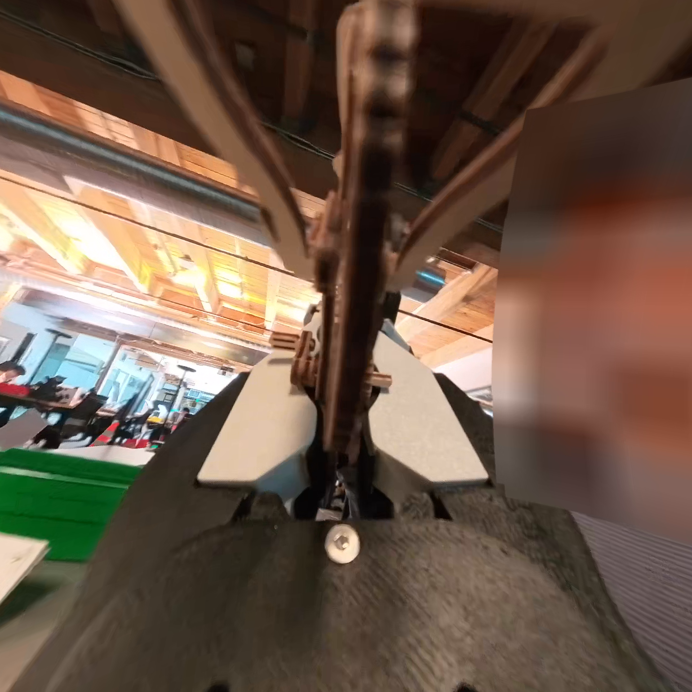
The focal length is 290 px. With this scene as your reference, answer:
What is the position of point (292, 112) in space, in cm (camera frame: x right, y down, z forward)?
(-40.6, -175.9, 218.8)

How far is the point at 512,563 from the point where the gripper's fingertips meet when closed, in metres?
0.119

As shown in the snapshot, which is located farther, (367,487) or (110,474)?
(110,474)

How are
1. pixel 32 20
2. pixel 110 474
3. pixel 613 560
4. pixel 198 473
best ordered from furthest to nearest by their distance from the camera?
pixel 32 20, pixel 110 474, pixel 613 560, pixel 198 473

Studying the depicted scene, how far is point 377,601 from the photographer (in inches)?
1.72

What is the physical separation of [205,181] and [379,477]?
3.037 meters

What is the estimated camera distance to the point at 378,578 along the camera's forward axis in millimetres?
46

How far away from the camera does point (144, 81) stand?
2104 mm

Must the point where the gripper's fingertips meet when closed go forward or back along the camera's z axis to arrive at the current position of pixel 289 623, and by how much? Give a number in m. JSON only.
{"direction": "back", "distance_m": 0.111}

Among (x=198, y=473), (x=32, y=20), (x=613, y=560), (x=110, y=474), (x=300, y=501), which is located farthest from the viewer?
(x=32, y=20)

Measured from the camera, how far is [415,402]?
3.32 inches

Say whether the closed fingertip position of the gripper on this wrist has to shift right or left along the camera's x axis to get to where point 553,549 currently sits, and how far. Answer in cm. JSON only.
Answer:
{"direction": "right", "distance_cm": 3.8}

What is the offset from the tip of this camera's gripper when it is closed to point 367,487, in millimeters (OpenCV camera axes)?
(7, 60, -59)

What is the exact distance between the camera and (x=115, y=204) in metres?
4.059

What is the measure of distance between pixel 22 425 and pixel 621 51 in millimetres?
4944

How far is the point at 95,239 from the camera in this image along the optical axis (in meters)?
4.992

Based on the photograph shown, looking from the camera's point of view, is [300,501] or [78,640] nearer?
[78,640]

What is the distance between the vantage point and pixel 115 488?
16.93 inches

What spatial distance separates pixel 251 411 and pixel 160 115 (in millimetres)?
3034

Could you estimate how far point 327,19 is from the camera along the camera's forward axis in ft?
6.125

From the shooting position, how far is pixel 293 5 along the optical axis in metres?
1.635

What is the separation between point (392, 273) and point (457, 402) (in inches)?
1.66

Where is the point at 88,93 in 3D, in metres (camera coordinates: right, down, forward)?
(-1.862, -1.820, 2.096)

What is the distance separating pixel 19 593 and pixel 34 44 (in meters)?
3.309

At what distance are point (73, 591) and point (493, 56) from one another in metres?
2.952

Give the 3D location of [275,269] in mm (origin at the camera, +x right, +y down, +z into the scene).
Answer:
(-917, -997, 3799)

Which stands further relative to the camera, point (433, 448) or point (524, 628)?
point (433, 448)
